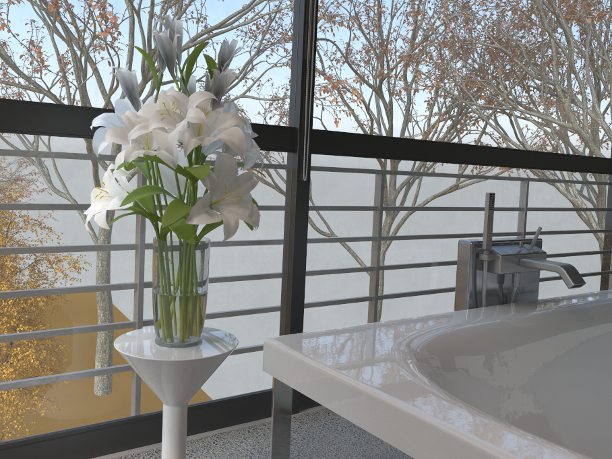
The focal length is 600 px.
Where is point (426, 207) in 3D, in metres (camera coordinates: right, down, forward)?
(1.06, -0.20, 5.23)

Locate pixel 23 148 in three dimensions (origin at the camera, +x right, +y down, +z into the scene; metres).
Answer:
(-1.57, -0.45, 3.31)

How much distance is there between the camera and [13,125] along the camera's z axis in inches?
65.0

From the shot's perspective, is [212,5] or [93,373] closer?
[212,5]

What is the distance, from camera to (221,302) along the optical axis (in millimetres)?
3370

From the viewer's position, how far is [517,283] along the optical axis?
2079 millimetres

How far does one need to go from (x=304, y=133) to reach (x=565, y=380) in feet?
3.92

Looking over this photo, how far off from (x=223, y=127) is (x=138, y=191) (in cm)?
24

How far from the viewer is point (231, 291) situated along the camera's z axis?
335 centimetres

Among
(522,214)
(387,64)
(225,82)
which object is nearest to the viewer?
(225,82)

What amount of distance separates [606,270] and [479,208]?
2273mm

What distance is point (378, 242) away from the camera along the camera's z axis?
5.10 m

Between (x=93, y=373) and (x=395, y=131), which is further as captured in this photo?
(x=93, y=373)

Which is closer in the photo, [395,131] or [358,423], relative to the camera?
[358,423]

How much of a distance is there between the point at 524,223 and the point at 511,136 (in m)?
1.60

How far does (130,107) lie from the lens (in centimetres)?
146

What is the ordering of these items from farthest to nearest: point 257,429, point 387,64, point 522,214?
point 387,64
point 522,214
point 257,429

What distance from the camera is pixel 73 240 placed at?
10.8ft

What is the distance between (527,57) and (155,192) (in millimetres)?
14984

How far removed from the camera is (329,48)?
3732mm

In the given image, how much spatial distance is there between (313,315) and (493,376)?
1.91 metres

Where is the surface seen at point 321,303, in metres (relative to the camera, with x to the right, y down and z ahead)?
(0.13, 0.62, 4.99)

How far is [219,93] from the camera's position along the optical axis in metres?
1.37
